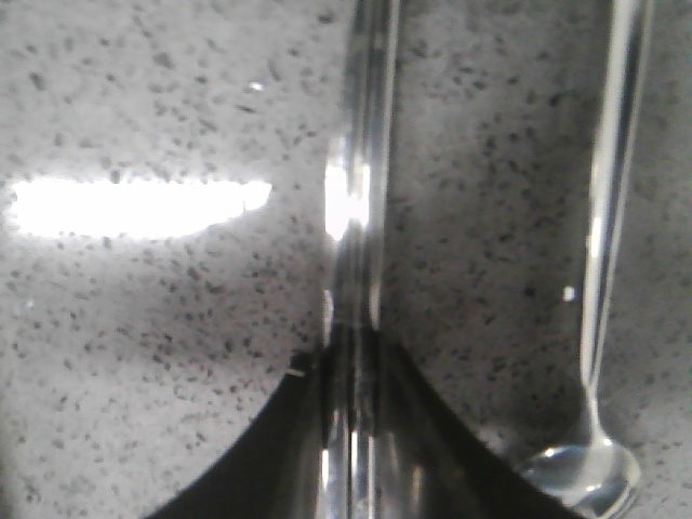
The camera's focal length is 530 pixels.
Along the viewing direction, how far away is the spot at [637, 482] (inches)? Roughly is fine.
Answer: It's roughly 5 in from the lens.
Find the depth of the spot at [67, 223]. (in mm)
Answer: I'd estimate 113 mm.
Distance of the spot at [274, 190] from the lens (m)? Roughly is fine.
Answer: Looks like 0.11 m.
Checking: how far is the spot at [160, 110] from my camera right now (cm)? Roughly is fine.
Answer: 11 cm or so.
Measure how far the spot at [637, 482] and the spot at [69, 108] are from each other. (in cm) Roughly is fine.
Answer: About 16 cm.
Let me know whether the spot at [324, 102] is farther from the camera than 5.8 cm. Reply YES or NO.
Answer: YES.
